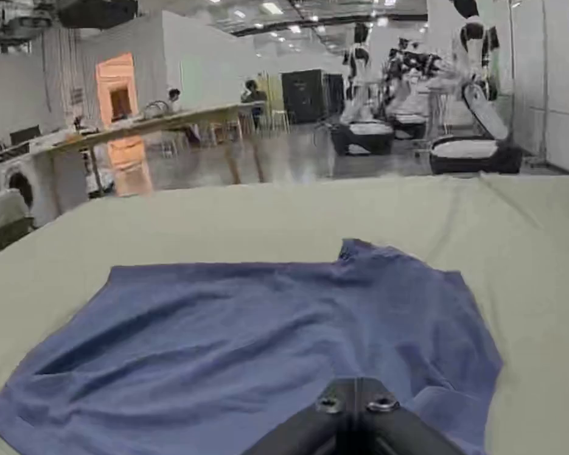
point column 136, row 440 distance from lens (centimeters): 28
camera distance point column 124, row 342 minus point column 318, row 368 (centimeters): 9
real distance point column 516, row 340 to point column 461, row 121 (centimeters): 507
measured depth of point column 516, row 340 (centimeters): 31
camera depth of point column 543, row 275 (centimeters): 41
front-most of point column 461, row 121, point column 232, row 313: point column 232, row 313
point column 124, row 342–point column 136, row 440 distance (centimeters): 17
